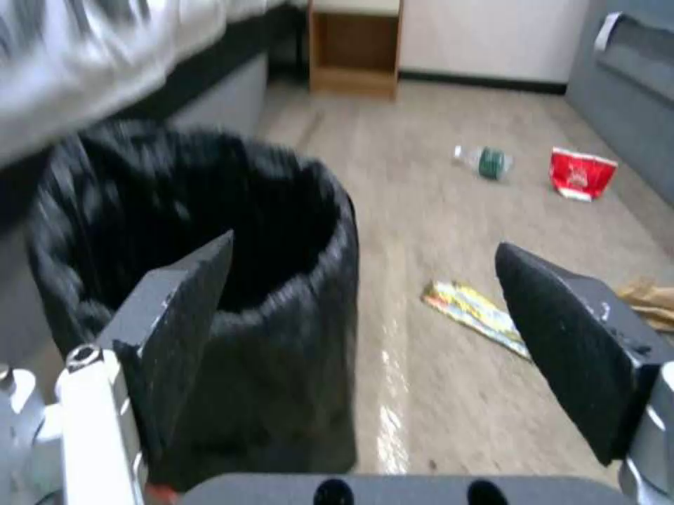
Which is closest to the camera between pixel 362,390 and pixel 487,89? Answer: Pixel 362,390.
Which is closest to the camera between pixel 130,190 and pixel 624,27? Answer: Pixel 130,190.
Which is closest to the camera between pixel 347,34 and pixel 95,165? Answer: Pixel 95,165.
